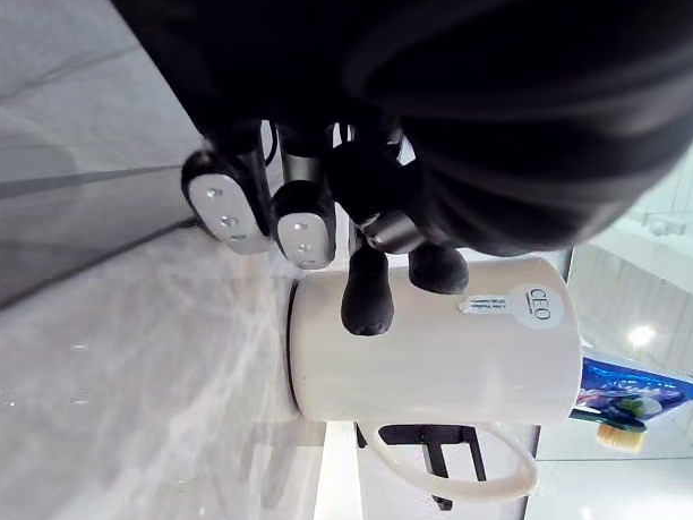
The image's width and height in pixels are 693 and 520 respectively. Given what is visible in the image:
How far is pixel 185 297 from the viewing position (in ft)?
0.365

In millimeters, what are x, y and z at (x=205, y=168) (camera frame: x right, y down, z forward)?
(-35, -22, 86)

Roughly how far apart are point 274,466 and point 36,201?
136 millimetres

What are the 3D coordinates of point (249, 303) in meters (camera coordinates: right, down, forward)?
(-0.044, 0.020, 0.158)

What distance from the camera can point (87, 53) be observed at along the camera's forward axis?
0.066 metres

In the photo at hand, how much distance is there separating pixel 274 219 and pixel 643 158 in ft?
0.264

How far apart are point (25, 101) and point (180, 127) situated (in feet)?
0.110

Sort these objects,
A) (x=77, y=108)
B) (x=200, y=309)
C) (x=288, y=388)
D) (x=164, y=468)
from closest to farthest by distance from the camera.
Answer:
(x=77, y=108), (x=164, y=468), (x=200, y=309), (x=288, y=388)

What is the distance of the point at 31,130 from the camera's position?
0.063 metres

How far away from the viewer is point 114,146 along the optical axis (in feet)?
0.243

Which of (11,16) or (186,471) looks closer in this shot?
(11,16)

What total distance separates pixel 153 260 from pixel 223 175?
30 mm

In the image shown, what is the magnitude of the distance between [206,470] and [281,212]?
0.085 metres

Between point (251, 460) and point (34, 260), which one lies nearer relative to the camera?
point (34, 260)

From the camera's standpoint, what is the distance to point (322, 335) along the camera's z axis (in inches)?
7.38

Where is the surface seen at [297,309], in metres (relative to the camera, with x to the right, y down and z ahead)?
(-0.028, 0.030, 0.200)

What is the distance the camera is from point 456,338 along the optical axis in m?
0.157

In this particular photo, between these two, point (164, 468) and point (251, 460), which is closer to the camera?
point (164, 468)

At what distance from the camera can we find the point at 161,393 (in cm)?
9.5

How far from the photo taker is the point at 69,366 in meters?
0.064

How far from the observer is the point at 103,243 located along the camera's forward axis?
7.6 centimetres

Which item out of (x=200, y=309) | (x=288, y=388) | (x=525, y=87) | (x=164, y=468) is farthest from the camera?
(x=288, y=388)

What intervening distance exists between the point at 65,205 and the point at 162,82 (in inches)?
1.45
